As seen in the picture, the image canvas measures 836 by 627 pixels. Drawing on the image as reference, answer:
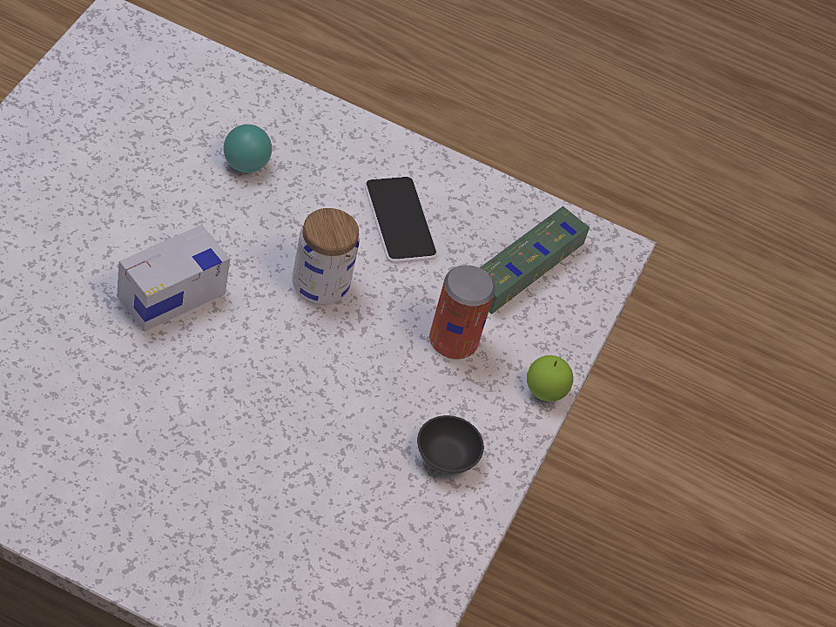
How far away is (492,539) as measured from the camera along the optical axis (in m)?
2.292

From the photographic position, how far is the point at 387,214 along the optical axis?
2579 millimetres

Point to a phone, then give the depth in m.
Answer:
(401, 219), 2.577 m

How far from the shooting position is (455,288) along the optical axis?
2368 millimetres

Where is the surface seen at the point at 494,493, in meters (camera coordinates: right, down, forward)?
(0.095, 0.224, 2.334)

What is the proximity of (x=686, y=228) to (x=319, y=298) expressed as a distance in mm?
1363

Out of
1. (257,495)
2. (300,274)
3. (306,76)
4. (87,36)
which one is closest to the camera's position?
(257,495)

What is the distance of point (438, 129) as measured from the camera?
3701mm

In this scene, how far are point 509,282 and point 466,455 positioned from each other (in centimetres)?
27.1

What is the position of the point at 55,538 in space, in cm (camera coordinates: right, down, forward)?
(-42.4, 26.3, 219.5)

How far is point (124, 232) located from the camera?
2495 millimetres

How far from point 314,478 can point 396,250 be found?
0.386 m

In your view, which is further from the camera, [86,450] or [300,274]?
[300,274]

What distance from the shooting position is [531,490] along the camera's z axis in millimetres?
3208

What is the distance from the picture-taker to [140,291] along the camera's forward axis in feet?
7.716

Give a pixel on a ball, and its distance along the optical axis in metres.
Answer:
(247, 148), 2.545 metres

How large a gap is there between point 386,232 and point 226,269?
0.253 meters

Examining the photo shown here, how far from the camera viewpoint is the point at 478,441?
2.351 metres

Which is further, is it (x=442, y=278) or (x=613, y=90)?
(x=613, y=90)
